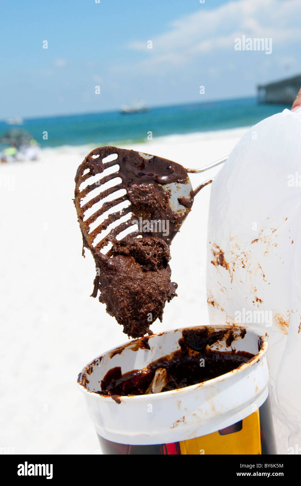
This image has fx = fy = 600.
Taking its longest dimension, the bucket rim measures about 6.2 in.
